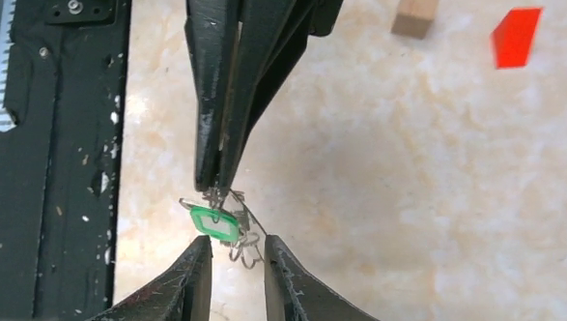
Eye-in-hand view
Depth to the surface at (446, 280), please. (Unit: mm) 334 mm.
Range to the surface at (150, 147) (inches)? 14.6 in.
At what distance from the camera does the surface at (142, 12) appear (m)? 0.411 m.
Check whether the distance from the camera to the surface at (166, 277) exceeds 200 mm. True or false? False.
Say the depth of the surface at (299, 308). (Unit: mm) 83 mm.
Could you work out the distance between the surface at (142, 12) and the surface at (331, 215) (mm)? 269 mm.
